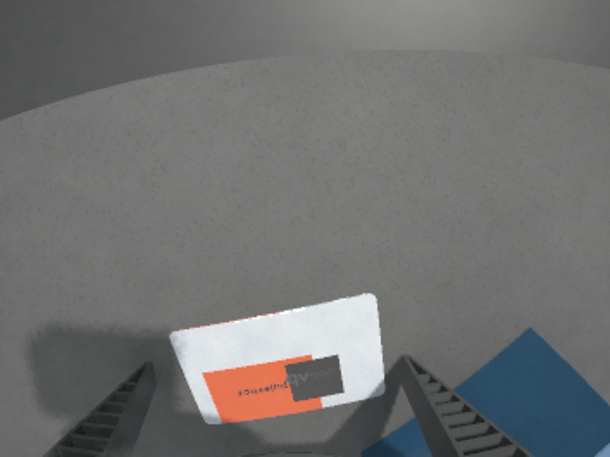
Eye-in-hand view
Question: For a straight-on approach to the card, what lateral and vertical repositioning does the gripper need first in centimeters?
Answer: right by 0.2 cm, then up by 0.7 cm

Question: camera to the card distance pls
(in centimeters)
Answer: 15.8 cm

